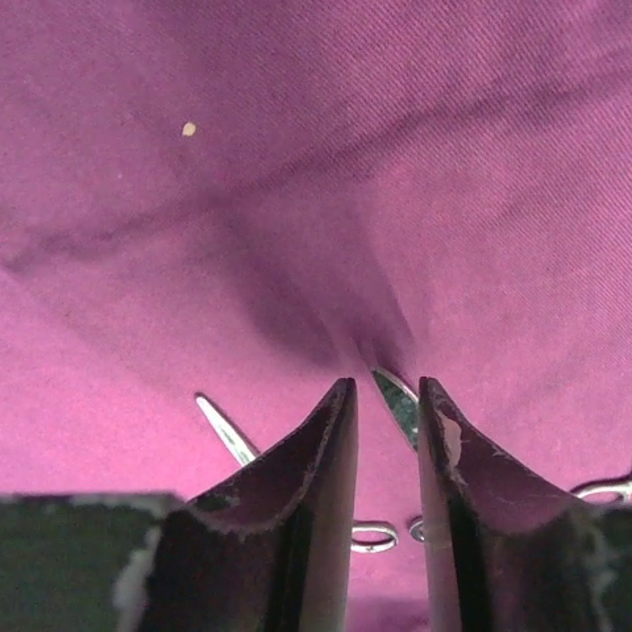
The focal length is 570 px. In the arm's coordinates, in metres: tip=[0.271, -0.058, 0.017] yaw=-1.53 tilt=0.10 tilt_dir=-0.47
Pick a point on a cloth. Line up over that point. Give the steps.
Cloth: at (448, 181)
Going straight down, the gripper lands at: (384, 368)
Offset right in the image ≈ 0.012 m
Offset up in the image ≈ 0.060 m
Image right, in the arm's axes = (cos(yaw), sin(yaw)) = (cos(-1.53), sin(-1.53)) = (0.041, -0.999)
Image up, in the arm's axes = (-sin(yaw), cos(yaw)) = (0.999, 0.041)
Move = offset right × image right + offset up × image up = 0.012 × (0.041, -0.999) + 0.060 × (0.999, 0.041) = (0.060, -0.010) m
New position = tip + move = (0.271, -0.058) + (0.060, -0.010) = (0.331, -0.068) m
Length of the move = √(0.060² + (-0.010)²) = 0.061 m
Lined up before the move (within 0.02 m)? 0.061 ≥ 0.02, so no
